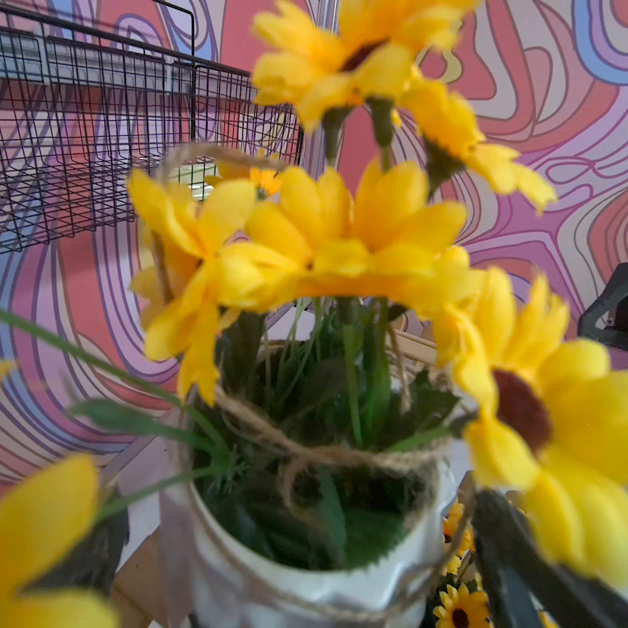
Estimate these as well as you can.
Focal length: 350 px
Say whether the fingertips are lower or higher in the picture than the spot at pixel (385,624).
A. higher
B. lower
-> A.
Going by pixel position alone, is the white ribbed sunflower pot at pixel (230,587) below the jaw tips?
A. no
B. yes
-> B.
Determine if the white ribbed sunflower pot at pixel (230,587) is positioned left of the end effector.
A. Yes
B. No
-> A.
